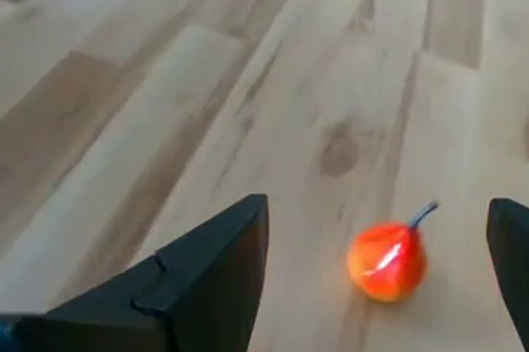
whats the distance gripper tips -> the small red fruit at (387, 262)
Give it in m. 0.081 m
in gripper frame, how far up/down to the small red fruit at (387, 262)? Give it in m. down: 0.052 m
